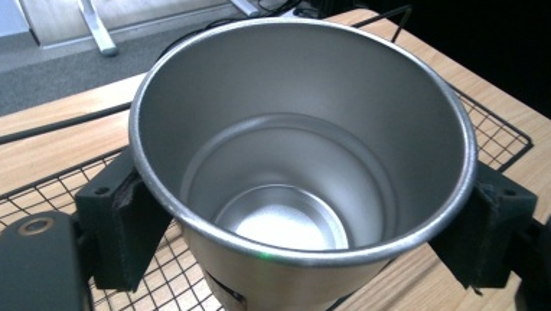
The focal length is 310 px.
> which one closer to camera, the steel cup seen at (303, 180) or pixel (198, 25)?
The steel cup seen at (303, 180)
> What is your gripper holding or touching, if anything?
a metal cup
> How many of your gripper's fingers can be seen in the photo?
two
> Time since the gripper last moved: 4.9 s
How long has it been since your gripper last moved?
4.9 s
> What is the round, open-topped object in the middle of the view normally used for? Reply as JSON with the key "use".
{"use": "holding drinks"}
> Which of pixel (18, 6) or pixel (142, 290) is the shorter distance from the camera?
Pixel (142, 290)
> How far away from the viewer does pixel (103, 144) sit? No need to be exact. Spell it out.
Twelve inches
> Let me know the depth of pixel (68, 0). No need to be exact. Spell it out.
Sixty-six inches
